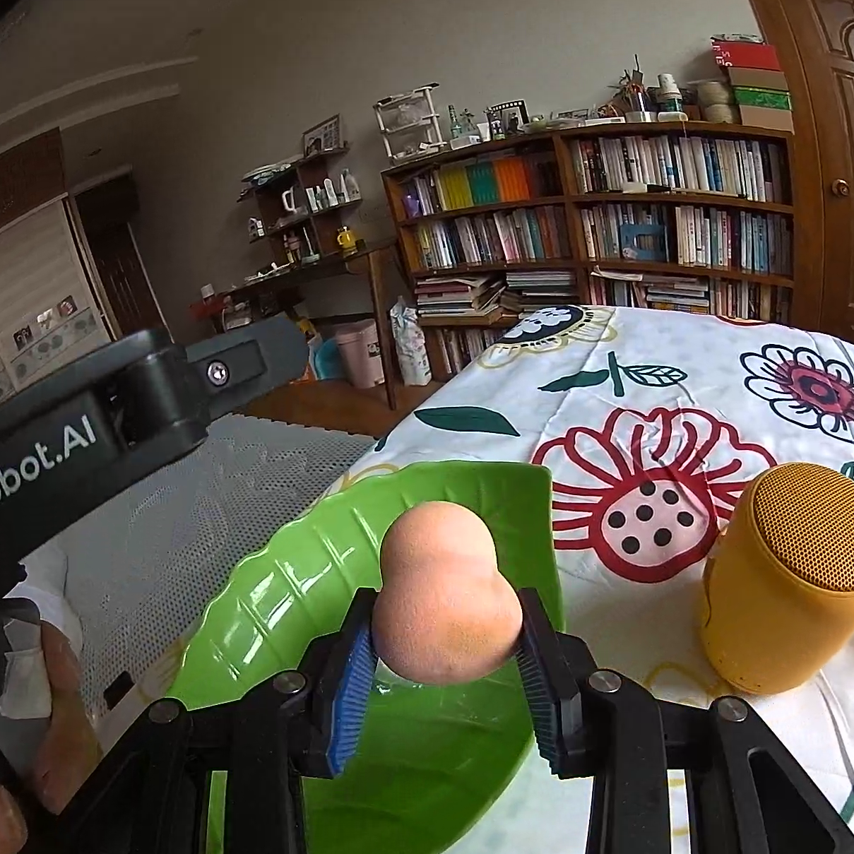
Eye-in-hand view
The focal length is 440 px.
1. Tap the orange gourd-shaped sponge on its side nearest the yellow cylindrical speaker. Does it scoot right or left as the camera sees it?
left
2. If the robot was trying to centre the yellow cylindrical speaker, did its aim overshoot to the right?
no
